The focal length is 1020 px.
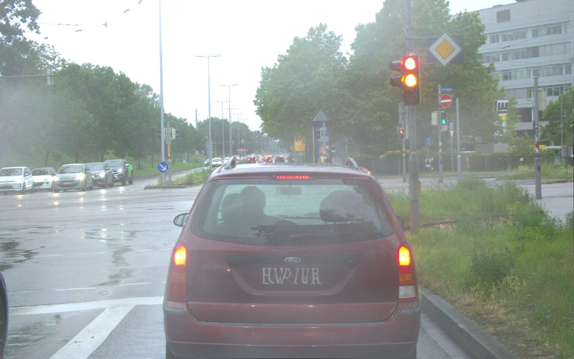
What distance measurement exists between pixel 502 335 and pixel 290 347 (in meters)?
2.73

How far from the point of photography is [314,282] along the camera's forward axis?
6116mm

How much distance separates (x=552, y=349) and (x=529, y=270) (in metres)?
3.39

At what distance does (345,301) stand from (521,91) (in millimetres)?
2085

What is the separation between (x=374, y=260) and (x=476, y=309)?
11.9 feet

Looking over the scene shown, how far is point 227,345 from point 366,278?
35.9 inches

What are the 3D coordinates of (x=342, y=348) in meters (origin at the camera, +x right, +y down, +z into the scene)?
(0.34, 1.01, 6.01)

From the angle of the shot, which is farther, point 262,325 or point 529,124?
point 529,124

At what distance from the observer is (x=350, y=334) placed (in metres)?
6.05

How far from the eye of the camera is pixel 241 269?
240 inches

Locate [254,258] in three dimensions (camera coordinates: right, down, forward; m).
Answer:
(-0.18, 0.49, 6.11)

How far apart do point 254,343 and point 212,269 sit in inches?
20.1

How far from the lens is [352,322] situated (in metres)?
6.06

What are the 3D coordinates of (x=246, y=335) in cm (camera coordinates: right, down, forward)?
(-23, 94, 604)

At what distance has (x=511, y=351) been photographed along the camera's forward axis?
7.39 meters

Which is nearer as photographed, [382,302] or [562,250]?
[382,302]

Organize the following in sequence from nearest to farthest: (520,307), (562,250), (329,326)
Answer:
(329,326), (520,307), (562,250)

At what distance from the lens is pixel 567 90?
7015 millimetres

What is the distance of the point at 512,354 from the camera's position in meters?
7.36

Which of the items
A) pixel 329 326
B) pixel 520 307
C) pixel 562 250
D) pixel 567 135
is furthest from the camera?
pixel 562 250

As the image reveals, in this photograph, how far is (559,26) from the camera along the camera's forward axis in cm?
707

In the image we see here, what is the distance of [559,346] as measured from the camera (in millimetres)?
7410
